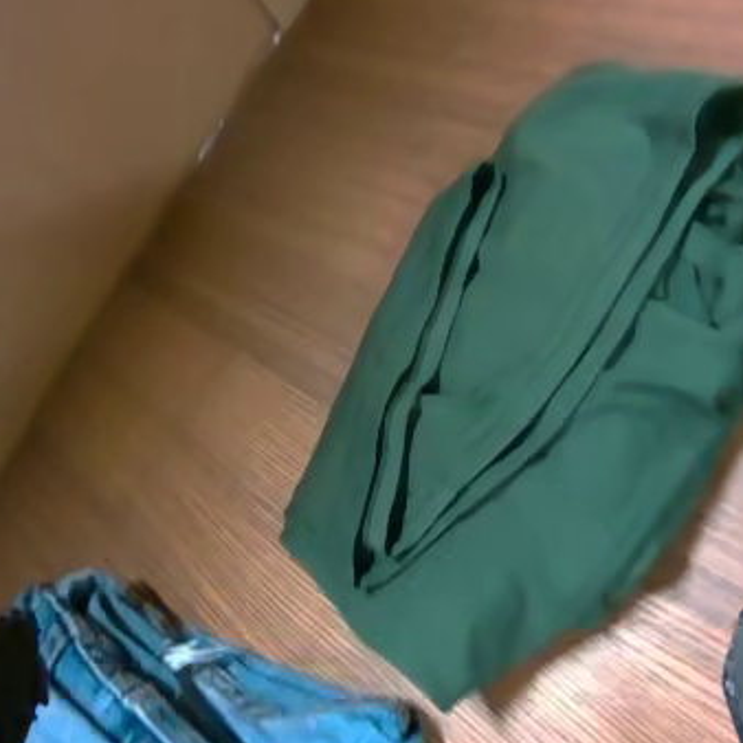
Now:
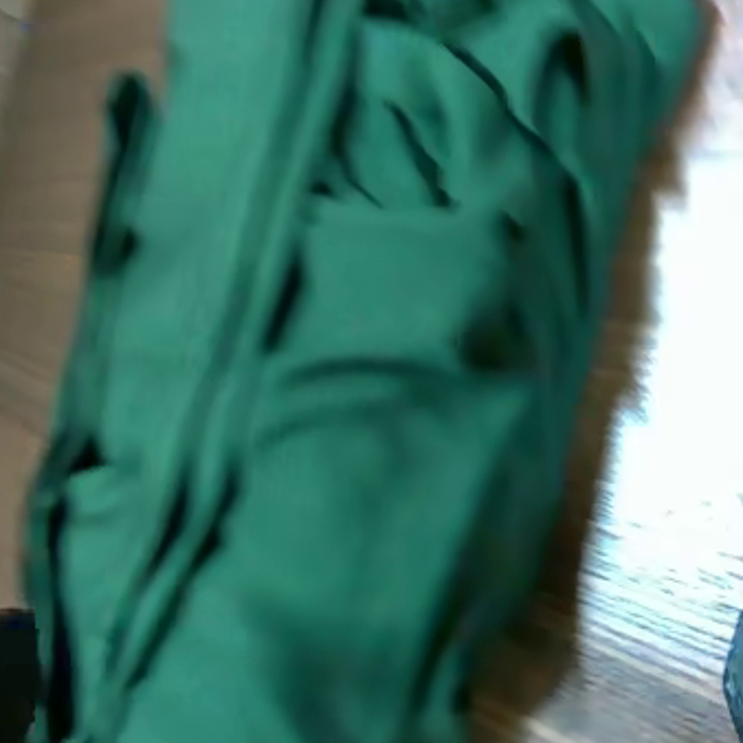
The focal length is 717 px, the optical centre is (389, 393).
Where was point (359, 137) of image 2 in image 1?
[675, 275]
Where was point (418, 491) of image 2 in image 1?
[664, 459]
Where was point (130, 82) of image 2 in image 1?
[489, 167]
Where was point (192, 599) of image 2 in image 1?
[519, 483]
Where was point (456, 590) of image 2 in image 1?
[665, 513]
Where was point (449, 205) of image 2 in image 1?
[715, 327]
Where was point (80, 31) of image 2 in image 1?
[354, 68]
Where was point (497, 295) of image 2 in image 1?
[730, 378]
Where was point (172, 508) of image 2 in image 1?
[521, 432]
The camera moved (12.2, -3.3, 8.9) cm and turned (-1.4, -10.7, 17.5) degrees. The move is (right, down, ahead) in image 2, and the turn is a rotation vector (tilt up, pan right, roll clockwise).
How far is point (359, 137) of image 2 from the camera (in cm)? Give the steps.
Same point in image 1: (675, 275)
Lens distortion: small
Without the rotation = (675, 275) rotated by (1.4, 10.7, -17.5) degrees = (786, 135)
Disparity in x = 786 - 359 = 427 px
Pixels from centre = 786 - 389 = 397 px
Depth = (focal length * move right - pixels from centre * move ahead) / disparity = (717 * 12.2 - 397 * 8.9) / 427 = (8747.4 - 3533.3) / 427 = 5214.1 / 427 = 12.2 cm
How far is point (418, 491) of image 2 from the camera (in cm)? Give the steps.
Same point in image 1: (664, 459)
Lens distortion: small
Without the rotation = (664, 459) rotated by (1.4, 10.7, -17.5) degrees = (835, 331)
Disparity in x = 835 - 418 = 417 px
Pixels from centre = 835 - 389 = 446 px
Depth = (focal length * move right - pixels from centre * move ahead) / disparity = (717 * 12.2 - 446 * 8.9) / 417 = (8747.4 - 3969.4) / 417 = 4778 / 417 = 11.5 cm
